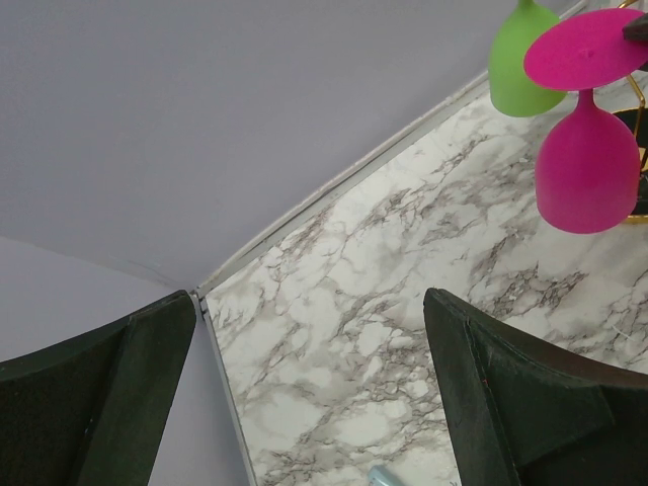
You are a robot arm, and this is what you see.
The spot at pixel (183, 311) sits 13.6 centimeters from the camera.
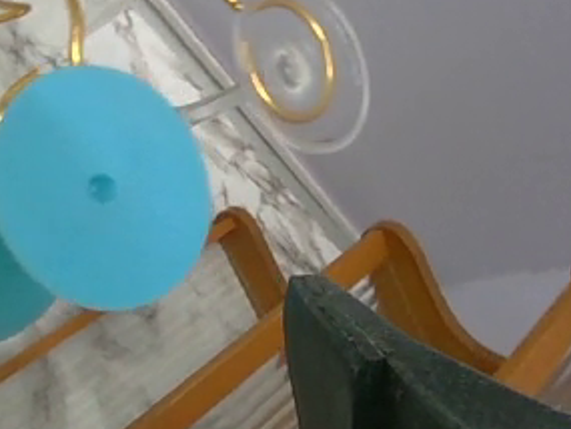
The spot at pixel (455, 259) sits 75.8 centimeters from the camera.
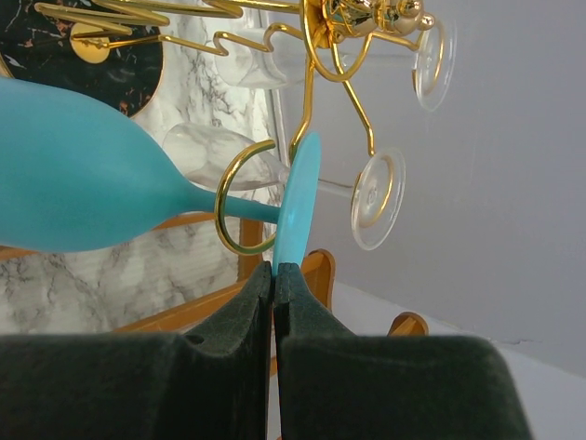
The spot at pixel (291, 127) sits 61.0 centimeters from the camera.
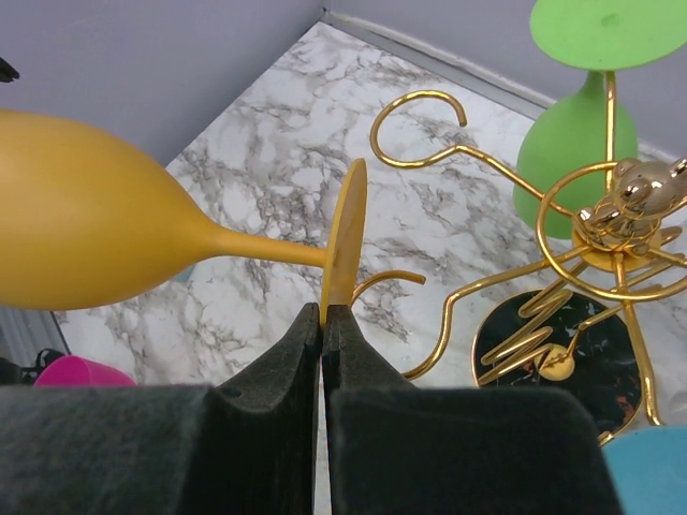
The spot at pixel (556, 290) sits 21.5 centimeters from the camera.
